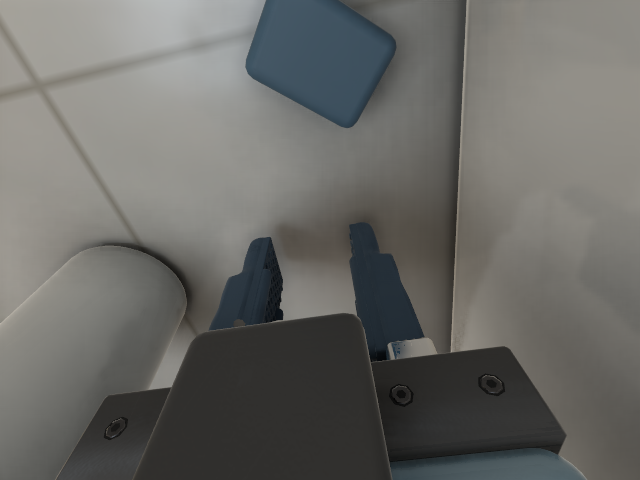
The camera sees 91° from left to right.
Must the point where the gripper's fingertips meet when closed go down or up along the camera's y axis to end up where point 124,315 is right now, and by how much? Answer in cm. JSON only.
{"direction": "down", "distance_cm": 2.8}

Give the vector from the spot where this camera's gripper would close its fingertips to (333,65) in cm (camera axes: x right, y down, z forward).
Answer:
(0.7, -5.9, -6.4)

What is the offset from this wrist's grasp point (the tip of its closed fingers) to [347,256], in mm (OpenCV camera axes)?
(19, 3, 25)

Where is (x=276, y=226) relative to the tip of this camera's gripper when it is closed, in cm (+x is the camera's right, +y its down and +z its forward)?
(-2.1, -1.4, 1.3)

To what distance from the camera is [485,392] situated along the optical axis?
0.199 ft

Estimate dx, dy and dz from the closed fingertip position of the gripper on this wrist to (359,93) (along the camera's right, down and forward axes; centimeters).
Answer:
(1.5, -5.3, -6.0)

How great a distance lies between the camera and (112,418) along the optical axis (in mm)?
69

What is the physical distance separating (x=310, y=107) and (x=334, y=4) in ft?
0.091

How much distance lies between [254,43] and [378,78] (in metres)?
0.038

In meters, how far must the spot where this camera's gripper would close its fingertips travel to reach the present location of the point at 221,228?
0.055

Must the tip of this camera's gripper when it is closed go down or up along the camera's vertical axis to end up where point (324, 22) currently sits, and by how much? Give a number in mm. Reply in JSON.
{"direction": "up", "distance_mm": 68}

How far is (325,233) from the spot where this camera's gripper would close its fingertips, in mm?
20

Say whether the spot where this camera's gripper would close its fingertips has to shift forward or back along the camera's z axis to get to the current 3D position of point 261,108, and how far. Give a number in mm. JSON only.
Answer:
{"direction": "back", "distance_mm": 20}

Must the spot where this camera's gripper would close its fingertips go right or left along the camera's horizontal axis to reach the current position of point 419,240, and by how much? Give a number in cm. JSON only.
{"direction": "right", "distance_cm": 5.9}

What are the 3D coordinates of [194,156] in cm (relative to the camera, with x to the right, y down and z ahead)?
(-6.0, -4.0, 14.9)

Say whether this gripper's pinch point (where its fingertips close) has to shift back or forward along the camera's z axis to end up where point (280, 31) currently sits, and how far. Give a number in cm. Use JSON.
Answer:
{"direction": "back", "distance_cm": 6.9}

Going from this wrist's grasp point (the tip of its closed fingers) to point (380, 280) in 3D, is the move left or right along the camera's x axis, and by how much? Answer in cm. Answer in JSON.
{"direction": "right", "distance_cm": 2.4}

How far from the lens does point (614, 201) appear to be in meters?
0.060

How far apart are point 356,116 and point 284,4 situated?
37 mm

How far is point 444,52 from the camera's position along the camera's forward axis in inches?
4.99
